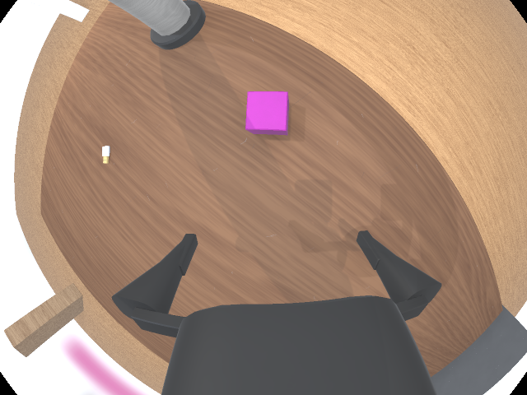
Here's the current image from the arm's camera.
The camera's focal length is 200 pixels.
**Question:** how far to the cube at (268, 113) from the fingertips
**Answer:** 121 mm.

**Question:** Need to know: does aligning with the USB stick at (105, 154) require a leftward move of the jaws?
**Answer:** Yes.

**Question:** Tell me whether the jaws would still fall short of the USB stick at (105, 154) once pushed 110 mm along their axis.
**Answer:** Yes.

